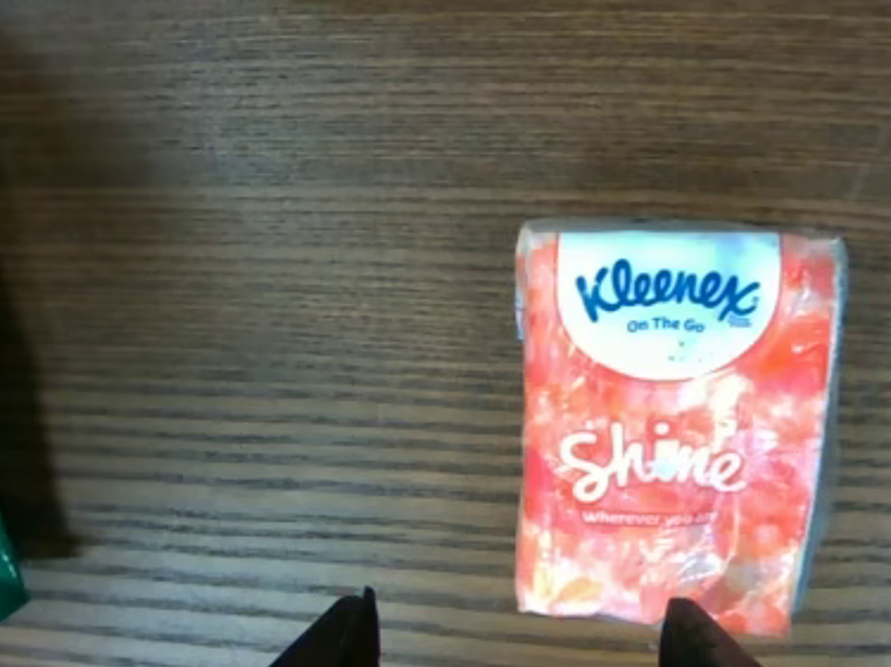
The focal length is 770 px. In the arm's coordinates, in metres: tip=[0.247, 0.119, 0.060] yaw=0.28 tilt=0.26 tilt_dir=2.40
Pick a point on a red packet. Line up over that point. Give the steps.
Red packet: at (680, 314)
Going straight down, the gripper lands at: (553, 493)
Error right in the image ≈ 0.021 m
Error up in the image ≈ 0.033 m
Image right, in the arm's axes = (cos(yaw), sin(yaw)) = (cos(0.28), sin(0.28)) = (0.961, 0.276)
Image up, in the arm's axes = (-sin(yaw), cos(yaw)) = (-0.276, 0.961)
Move = error right · image right + error up · image up = 0.021 · (0.961, 0.276) + 0.033 · (-0.276, 0.961) = (0.011, 0.038) m
New position = tip + move = (0.247, 0.119) + (0.011, 0.038) = (0.258, 0.157) m
Length of the move = √(0.011² + 0.038²) = 0.040 m
Already lined up (within 0.02 m)? 0.040 ≥ 0.02, so no
